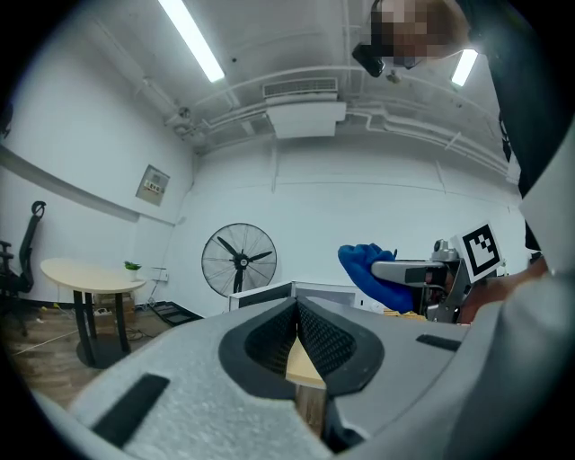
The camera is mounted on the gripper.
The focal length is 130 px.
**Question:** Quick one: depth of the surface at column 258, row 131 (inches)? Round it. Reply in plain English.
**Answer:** In this image, the depth of the surface at column 258, row 131 is roughly 81 in.

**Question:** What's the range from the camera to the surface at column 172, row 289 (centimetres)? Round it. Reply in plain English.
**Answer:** Looking through the camera, the surface at column 172, row 289 is about 182 cm away.

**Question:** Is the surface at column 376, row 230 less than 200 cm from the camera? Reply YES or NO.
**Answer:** YES

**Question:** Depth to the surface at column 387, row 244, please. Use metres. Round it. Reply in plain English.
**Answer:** Relative to the camera, the surface at column 387, row 244 sits at a depth of 1.37 m.

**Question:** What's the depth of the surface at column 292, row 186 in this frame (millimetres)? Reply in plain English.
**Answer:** The camera is separated from the surface at column 292, row 186 by 1795 mm.

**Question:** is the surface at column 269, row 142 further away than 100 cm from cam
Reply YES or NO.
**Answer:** YES

